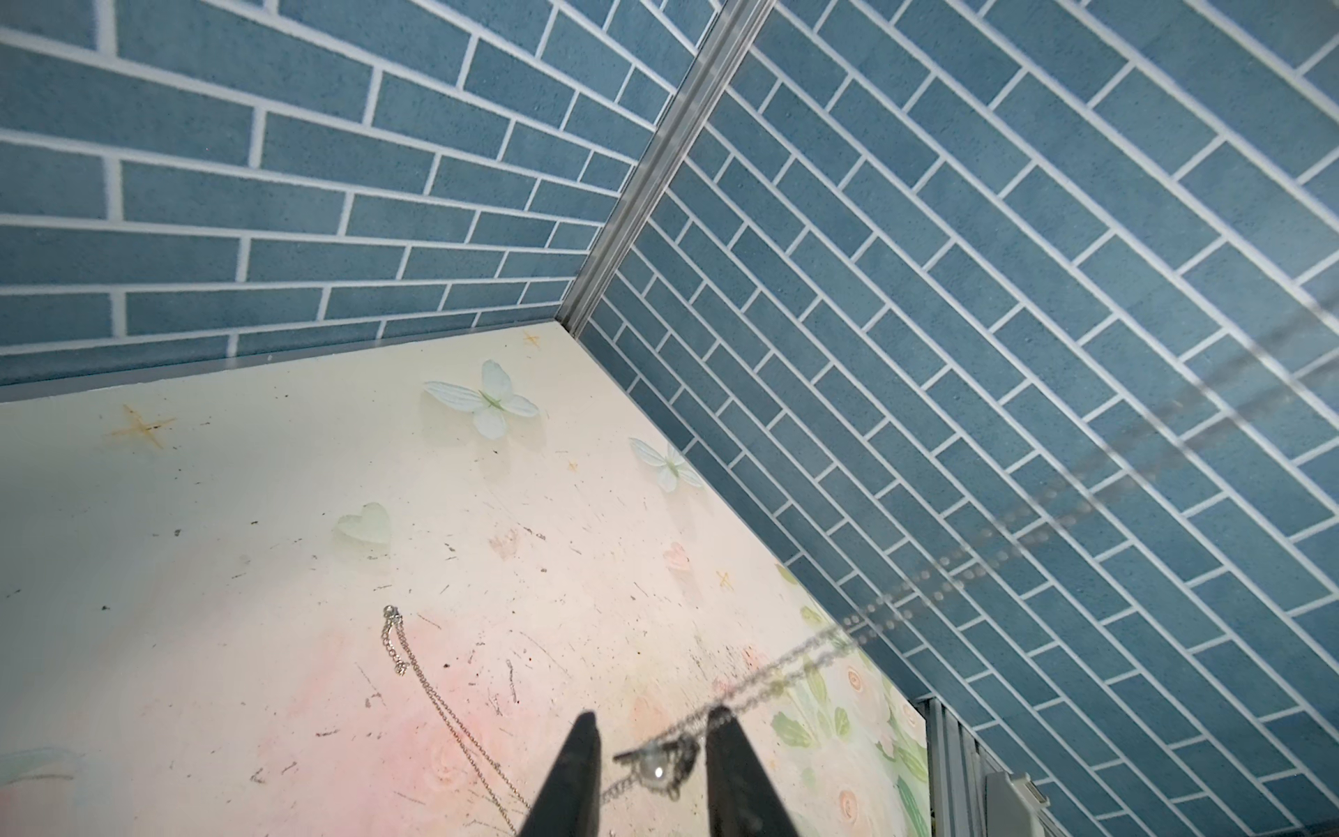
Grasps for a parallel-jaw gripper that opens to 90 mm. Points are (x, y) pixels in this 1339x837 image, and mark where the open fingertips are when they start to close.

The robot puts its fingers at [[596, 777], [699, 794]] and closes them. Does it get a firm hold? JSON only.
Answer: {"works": false, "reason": "slips"}

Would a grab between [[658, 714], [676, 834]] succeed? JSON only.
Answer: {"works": true}

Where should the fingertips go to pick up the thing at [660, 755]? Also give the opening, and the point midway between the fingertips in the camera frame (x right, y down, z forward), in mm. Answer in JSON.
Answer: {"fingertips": [[642, 793], [672, 730]], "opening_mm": 49, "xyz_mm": [3, 204, 329]}

